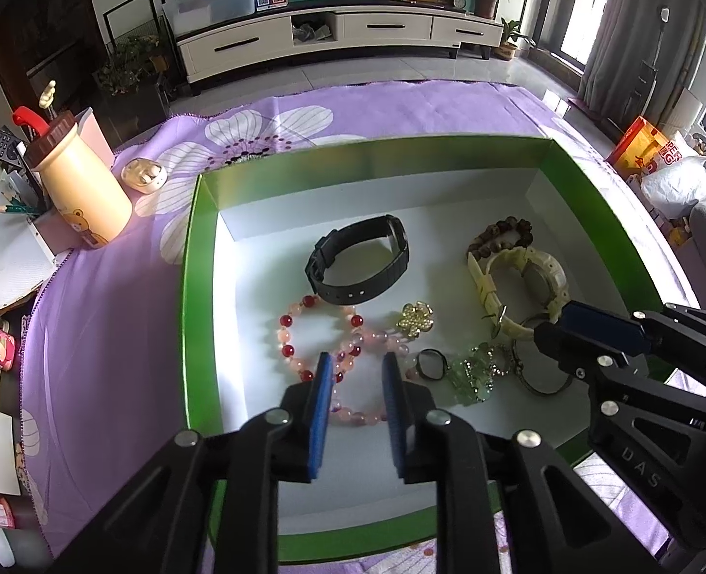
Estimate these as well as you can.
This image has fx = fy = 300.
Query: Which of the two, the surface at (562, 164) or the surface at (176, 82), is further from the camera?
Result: the surface at (176, 82)
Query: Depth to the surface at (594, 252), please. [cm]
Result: 17.9 cm
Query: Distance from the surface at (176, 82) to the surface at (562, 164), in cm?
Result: 188.5 cm
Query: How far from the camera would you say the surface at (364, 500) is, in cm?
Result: 14.1 cm
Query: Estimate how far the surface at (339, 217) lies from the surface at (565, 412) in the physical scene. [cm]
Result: 22.8 cm
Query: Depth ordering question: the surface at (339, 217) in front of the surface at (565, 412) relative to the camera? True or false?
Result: false
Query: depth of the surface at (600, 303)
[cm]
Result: 17.9 cm
